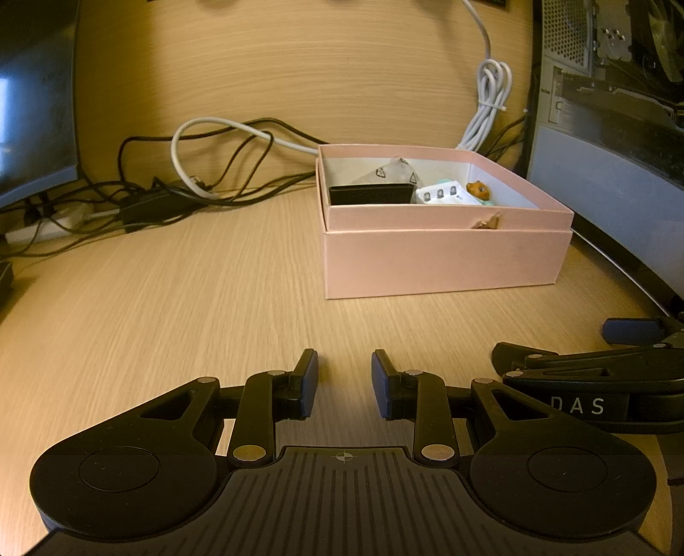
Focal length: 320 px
Operator: I need to know: is the tabletop at (170, 299) over 10 cm from the camera?
Options: Yes | No
Robot: Yes
Operator: I want to know how far pixel (479, 353) is from the camera.
Options: 17.9 cm | 89.0 cm | 52.2 cm | 30.6 cm
Robot: 17.9 cm
Operator: depth from camera for pixel (307, 400)
Options: 18.6 cm | 35.2 cm | 9.9 cm | 5.2 cm
Robot: 9.9 cm
